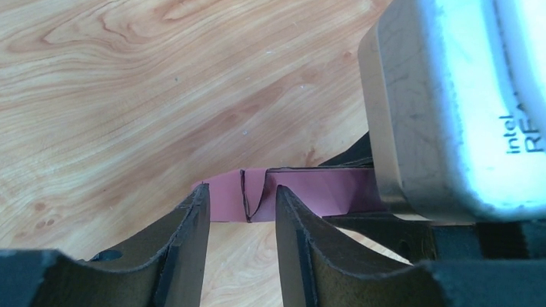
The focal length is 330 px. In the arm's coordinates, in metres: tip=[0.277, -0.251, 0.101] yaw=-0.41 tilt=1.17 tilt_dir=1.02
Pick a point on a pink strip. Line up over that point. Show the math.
Pink strip: at (335, 190)
Going straight down, the gripper lands at: (236, 194)
Offset right in the picture ~ 0.051 m
Offset up in the picture ~ 0.004 m
Picture right, in the arm's axes = (cos(yaw), sin(yaw)) = (cos(-0.41), sin(-0.41)) = (0.917, -0.399)
Picture up, in the arm's axes = (-sin(yaw), cos(yaw)) = (0.399, 0.917)
Move = offset right * picture right + offset up * picture up = 0.051 * (0.917, -0.399) + 0.004 * (0.399, 0.917) = (0.048, -0.017) m
Target = tip + move = (0.277, -0.251) + (0.048, -0.017) = (0.325, -0.268) m
Distance to move = sqrt(0.048**2 + (-0.017)**2) = 0.051 m
Lined up already (within 0.02 m)? 0.051 >= 0.02, so no
